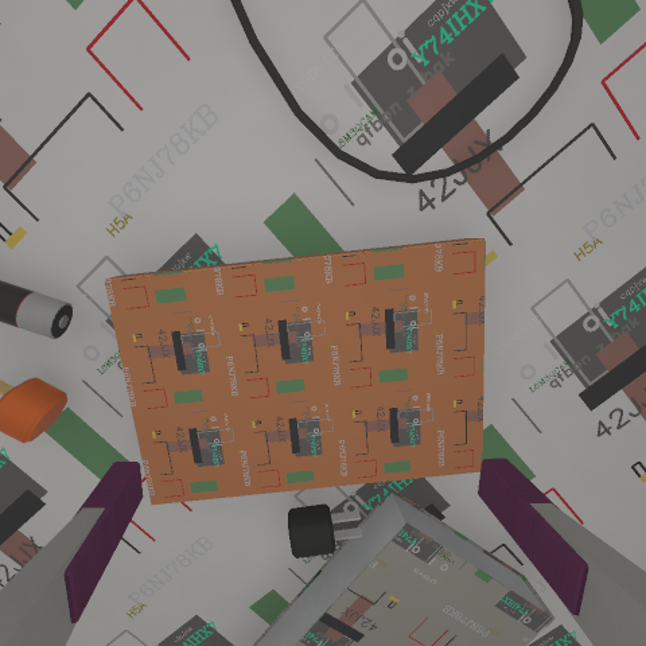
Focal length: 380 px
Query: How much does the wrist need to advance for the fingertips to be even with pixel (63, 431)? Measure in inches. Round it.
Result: 4
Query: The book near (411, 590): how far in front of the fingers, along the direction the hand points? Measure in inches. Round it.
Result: 3
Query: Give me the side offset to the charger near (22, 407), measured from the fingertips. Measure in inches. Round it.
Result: left 6
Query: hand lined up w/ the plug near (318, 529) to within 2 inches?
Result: no
